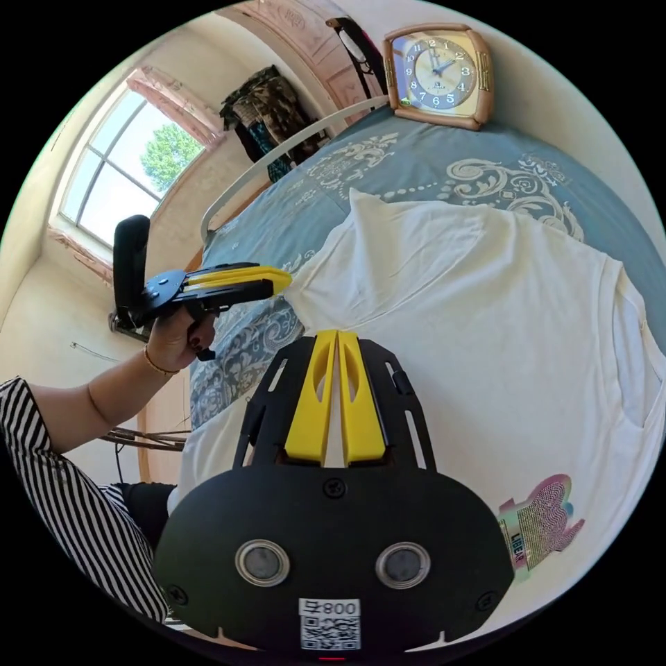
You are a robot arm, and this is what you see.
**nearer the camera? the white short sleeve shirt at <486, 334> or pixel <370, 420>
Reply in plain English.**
Comparing the white short sleeve shirt at <486, 334> with pixel <370, 420>, the nearer to the camera is pixel <370, 420>.

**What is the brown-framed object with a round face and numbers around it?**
A clock

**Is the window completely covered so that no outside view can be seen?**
No, it isn't.

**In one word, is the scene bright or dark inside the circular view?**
Bright

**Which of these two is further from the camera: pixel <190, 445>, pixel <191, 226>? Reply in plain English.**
Of pixel <190, 445> and pixel <191, 226>, the more distant from the viewpoint is pixel <191, 226>.

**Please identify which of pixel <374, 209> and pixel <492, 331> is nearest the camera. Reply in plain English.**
The nearer to the camera, of pixel <374, 209> and pixel <492, 331>, is pixel <492, 331>.

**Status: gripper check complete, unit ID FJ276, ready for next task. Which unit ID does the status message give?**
The unit ID is FJ276.

